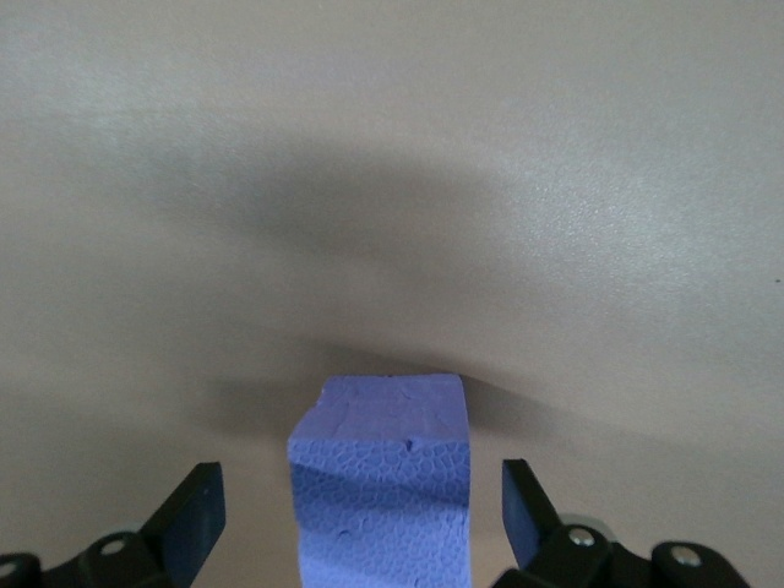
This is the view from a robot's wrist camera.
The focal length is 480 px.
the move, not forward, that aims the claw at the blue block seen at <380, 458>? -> Right: 0.2 inches, up: 0.5 inches
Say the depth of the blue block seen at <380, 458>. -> 5.6 inches
